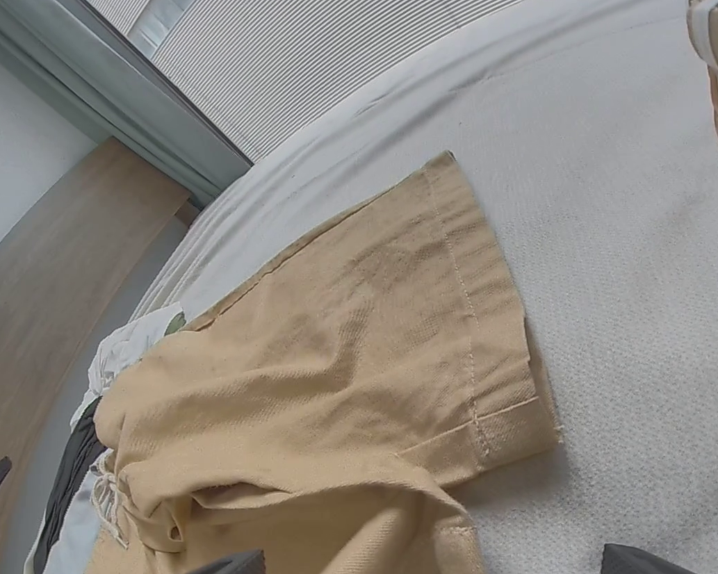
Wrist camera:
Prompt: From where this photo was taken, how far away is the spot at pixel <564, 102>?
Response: 21.9 centimetres

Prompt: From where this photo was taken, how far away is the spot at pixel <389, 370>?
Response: 13.4 centimetres

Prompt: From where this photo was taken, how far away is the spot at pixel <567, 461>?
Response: 7.9 centimetres

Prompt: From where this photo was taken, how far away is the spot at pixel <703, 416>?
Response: 6.0 centimetres

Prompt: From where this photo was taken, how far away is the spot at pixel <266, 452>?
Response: 14.4 centimetres

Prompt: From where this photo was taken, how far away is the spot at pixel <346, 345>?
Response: 18.0 centimetres

